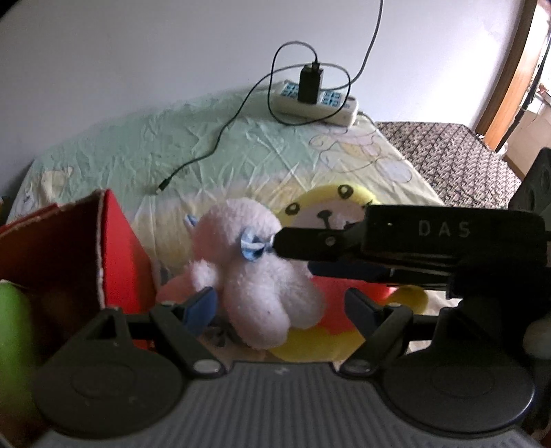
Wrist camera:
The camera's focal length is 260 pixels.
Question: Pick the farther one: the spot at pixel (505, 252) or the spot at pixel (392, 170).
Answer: The spot at pixel (392, 170)

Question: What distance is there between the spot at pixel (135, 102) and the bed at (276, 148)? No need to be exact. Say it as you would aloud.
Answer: Thirty-three centimetres

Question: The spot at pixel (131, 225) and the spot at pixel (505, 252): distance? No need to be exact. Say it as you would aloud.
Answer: Thirty-five centimetres

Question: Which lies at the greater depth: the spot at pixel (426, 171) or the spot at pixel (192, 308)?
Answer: The spot at pixel (426, 171)

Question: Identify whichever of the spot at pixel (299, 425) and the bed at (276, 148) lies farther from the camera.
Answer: The bed at (276, 148)

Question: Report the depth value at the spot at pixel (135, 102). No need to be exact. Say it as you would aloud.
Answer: Forty-two centimetres

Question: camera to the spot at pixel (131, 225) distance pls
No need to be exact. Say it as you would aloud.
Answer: Twenty-nine centimetres

